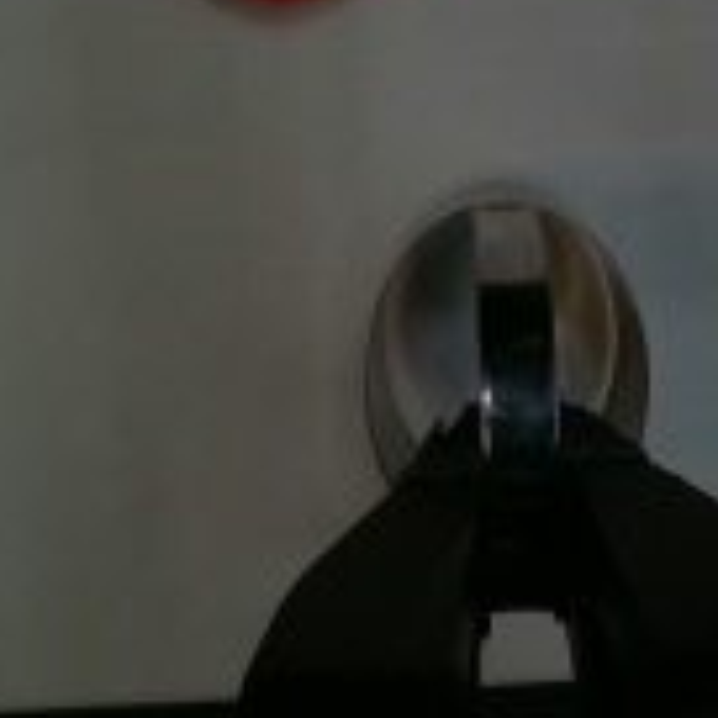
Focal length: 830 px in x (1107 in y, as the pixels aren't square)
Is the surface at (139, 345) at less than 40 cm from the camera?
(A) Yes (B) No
A
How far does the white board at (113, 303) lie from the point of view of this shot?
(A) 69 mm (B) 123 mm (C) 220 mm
C
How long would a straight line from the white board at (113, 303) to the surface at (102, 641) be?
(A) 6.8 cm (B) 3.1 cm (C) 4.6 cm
A
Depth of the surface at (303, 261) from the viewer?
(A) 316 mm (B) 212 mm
B
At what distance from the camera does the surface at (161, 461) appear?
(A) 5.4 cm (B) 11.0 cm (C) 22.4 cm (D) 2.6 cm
C
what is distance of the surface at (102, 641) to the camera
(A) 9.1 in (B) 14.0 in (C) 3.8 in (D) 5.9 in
A
